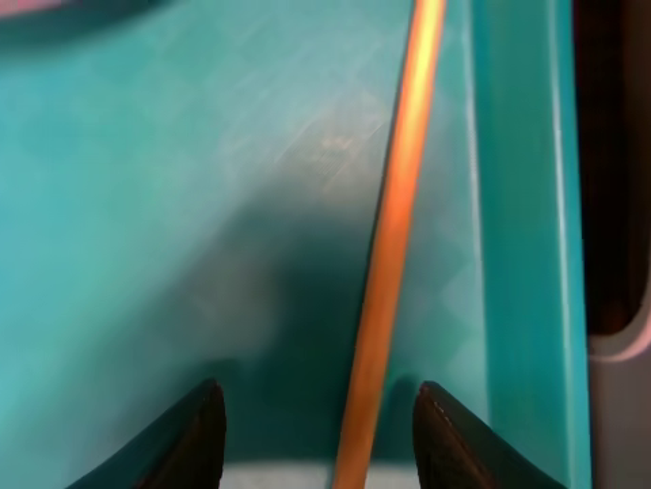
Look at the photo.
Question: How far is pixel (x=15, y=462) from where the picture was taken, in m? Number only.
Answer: 0.104

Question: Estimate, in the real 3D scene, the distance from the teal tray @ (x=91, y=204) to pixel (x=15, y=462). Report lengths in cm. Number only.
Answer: 6.5

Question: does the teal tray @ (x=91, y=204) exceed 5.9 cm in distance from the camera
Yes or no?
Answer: Yes

